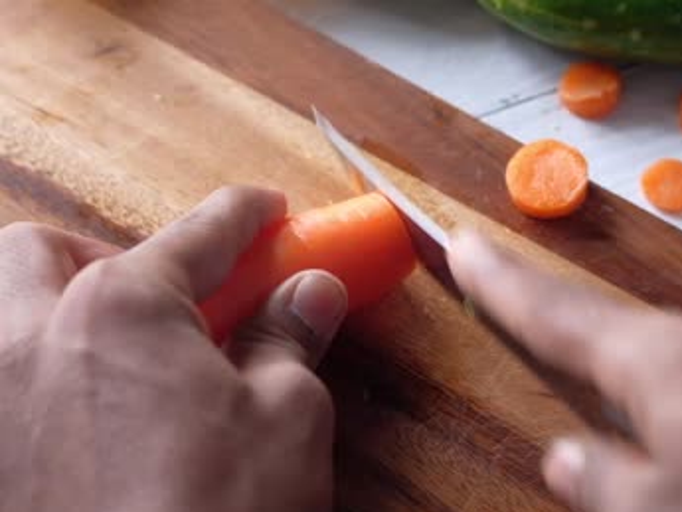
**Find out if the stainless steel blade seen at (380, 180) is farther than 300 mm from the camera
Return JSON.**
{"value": true}

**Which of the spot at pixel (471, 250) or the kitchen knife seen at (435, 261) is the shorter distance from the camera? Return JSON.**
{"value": "spot at pixel (471, 250)"}

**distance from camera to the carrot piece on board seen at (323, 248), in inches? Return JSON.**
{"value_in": 17.1}

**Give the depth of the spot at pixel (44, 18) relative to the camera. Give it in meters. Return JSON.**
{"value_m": 0.502}

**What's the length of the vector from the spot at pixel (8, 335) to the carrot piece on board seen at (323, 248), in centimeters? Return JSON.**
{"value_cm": 8.5}

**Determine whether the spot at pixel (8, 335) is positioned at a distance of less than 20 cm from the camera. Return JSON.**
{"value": false}

